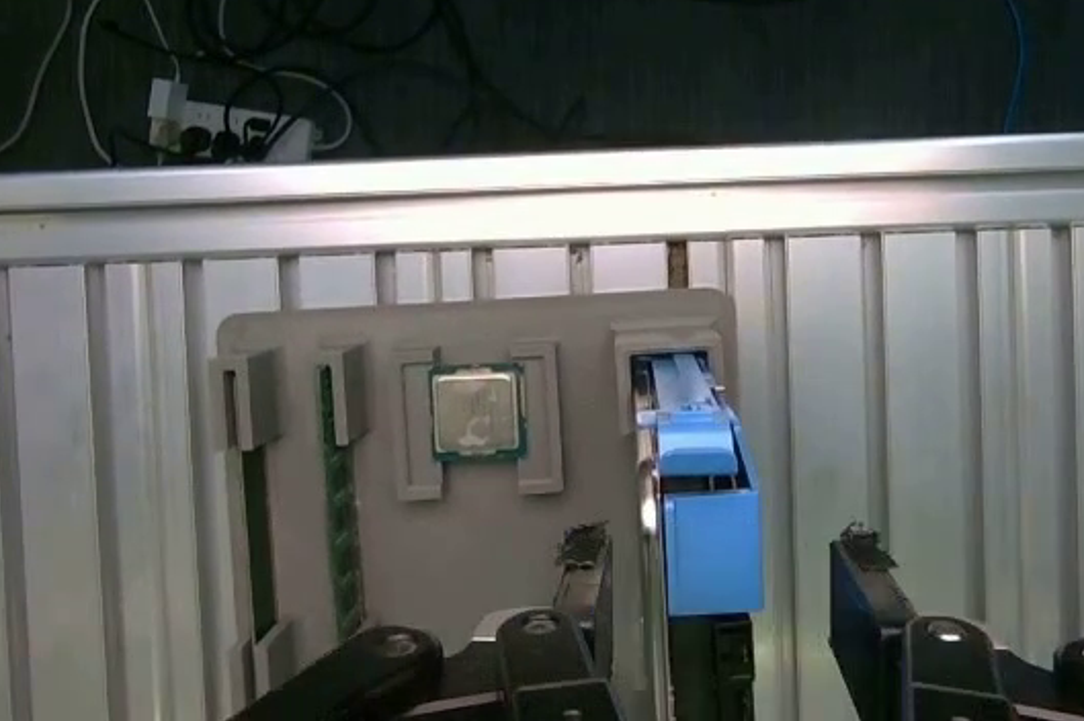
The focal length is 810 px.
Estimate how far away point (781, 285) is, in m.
0.33
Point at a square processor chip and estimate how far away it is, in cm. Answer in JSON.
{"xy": [476, 400], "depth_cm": 30.9}
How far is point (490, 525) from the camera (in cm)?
32.2
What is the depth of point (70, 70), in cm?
115.0
